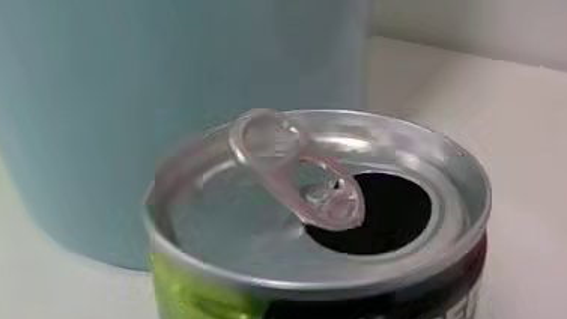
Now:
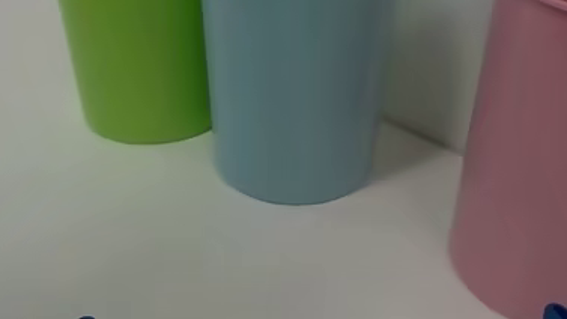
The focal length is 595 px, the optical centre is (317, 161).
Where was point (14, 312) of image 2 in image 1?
out of view
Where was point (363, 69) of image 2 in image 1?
out of view
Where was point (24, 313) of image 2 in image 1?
out of view
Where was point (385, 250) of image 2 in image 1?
out of view
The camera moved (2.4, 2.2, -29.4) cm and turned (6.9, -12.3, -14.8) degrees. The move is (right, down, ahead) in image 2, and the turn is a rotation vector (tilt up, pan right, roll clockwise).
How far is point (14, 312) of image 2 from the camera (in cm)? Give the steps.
In image 1: out of view, so can't triangulate
Estimated depth ~ 39.3 cm
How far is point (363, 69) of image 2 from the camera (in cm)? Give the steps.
In image 1: out of view, so can't triangulate
Estimated depth ~ 45.4 cm
